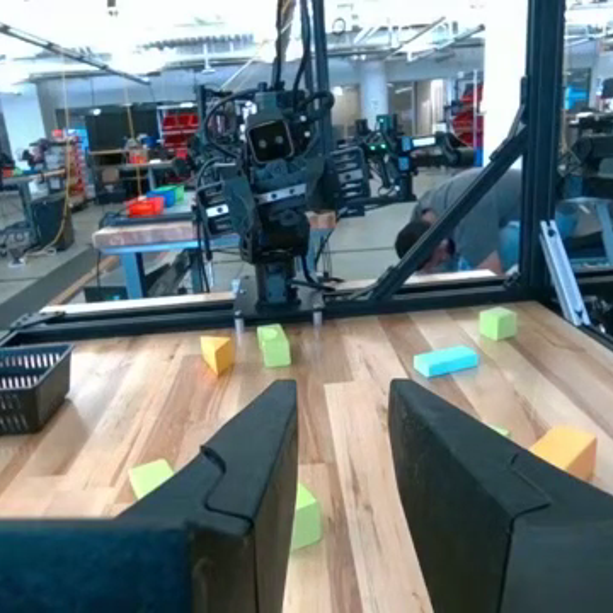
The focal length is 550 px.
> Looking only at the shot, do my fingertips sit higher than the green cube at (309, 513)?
Yes
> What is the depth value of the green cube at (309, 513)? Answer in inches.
14 in
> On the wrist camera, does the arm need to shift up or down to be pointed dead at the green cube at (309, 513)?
Down
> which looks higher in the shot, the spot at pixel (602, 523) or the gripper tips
The gripper tips
